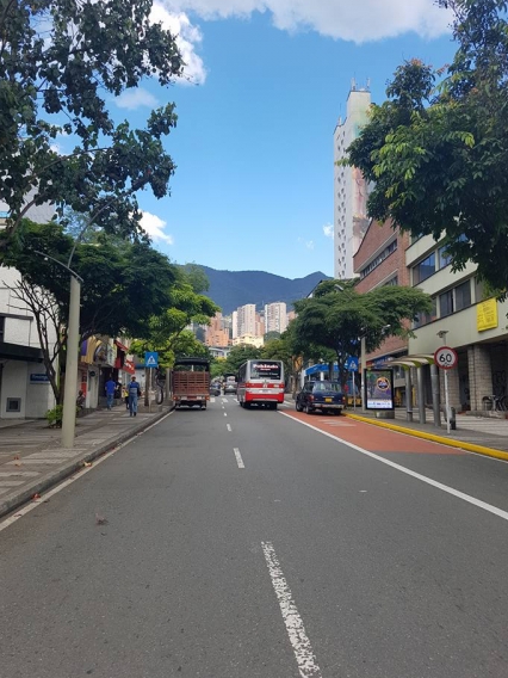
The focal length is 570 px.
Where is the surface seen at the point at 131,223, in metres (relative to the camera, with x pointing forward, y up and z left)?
(11.51, 2.34, 2.49)

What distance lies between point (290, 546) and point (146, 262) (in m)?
14.6

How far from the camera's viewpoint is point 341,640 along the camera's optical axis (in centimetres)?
373

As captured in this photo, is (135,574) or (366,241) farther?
(366,241)

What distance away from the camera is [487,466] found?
11.8m

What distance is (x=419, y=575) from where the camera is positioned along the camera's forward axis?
4.95 metres

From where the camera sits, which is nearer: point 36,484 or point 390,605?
point 390,605

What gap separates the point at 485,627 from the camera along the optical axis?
3948 millimetres

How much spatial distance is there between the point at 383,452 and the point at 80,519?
8.36m

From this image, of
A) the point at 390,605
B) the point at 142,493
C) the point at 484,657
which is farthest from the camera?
the point at 142,493

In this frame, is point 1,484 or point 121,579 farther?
point 1,484

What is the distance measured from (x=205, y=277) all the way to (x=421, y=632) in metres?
39.7

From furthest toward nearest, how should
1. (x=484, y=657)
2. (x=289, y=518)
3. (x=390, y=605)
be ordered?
(x=289, y=518), (x=390, y=605), (x=484, y=657)

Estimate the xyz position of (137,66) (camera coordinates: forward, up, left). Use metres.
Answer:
(9.84, 4.73, 2.02)

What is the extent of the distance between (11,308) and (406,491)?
72.9 feet

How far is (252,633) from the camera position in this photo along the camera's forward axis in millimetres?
3855

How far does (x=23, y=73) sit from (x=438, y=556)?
941 cm

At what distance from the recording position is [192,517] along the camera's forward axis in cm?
708

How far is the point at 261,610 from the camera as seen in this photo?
423 cm

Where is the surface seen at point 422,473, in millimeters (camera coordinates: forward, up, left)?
(10442, -2484, -3123)

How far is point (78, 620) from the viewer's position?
4103mm

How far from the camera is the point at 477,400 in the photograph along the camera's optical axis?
3054 centimetres

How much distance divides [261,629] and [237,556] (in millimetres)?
1610
